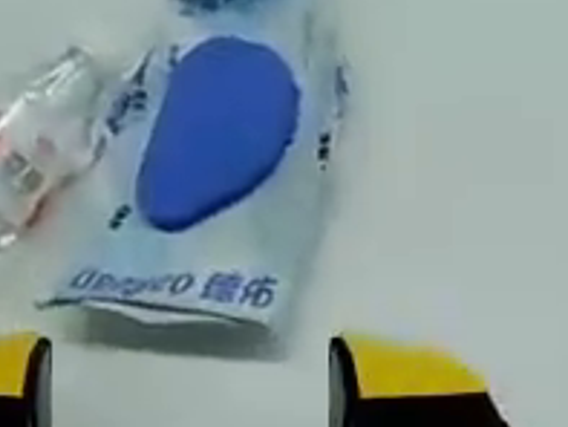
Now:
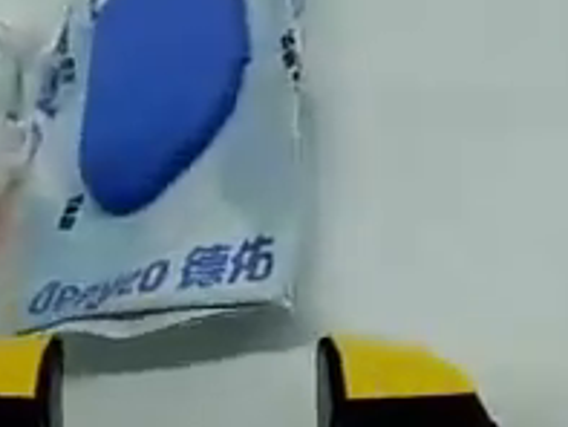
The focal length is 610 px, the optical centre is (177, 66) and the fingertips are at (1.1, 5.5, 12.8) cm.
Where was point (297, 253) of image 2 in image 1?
[292, 295]
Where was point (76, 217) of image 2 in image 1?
[123, 222]
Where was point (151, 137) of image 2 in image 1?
[199, 178]
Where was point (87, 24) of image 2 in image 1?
[165, 68]
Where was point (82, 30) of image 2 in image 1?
[159, 71]
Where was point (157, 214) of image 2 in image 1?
[190, 238]
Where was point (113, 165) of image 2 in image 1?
[164, 191]
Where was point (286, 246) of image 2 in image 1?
[285, 289]
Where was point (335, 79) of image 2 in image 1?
[355, 175]
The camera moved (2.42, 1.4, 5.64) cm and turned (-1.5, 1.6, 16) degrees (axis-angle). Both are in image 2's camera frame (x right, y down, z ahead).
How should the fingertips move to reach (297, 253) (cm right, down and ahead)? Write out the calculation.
Same point in image 1: (292, 295)
Lens distortion: too large to triangulate
Depth ≈ 15.4 cm
Right of the camera ≈ 3.2 cm
Down from the camera ≈ 4.9 cm
Offset = (right, down, depth) − fingertips = (3.2, 4.9, 15.4) − (1.1, 5.5, 12.8) = (2.1, -0.6, 2.6) cm
Is that point where the fingertips would close? no
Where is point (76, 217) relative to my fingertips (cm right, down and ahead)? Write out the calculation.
Same point in image 1: (123, 222)
Lens distortion: small
With the camera's turn undone = (123, 222) rotated by (1.5, -1.6, -16) degrees = (149, 217)
Disparity in x = 149 − 76 = 73 px
Pixels from centre = 149 − 177 = -28 px
Depth = (focal length × move right − pixels from centre × move ahead) / disparity = (610 × 2.42 − (-28) × 5.64) / 73 = (1476.2 − (-157.92)) / 73 = 1634.12 / 73 = 22.4 cm
Right of the camera ≈ -3.8 cm
Down from the camera ≈ 5.8 cm
Offset = (right, down, depth) − fingertips = (-3.8, 5.8, 22.4) − (1.1, 5.5, 12.8) = (-4.9, 0.3, 9.6) cm
Is that point where the fingertips would close? no
